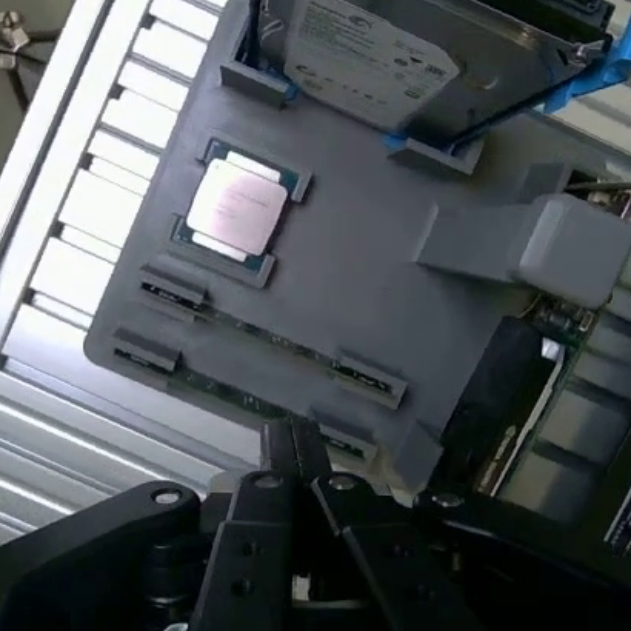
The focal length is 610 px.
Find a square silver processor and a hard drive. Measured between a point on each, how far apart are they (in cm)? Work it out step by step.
Square silver processor: pixel (237, 203), depth: about 30.2 cm
Hard drive: pixel (436, 39), depth: about 18.8 cm
Offset across the image: about 7.4 cm
Depth offset = 30.2 - 18.8 = 11.4 cm
Total distance = sqrt(offset across the image^2 + depth offset^2) = sqrt(7.4^2 + 11.4^2) = 13.6 cm
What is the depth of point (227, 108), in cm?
31.3
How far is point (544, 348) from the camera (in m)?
0.254
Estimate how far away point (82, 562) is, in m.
0.086
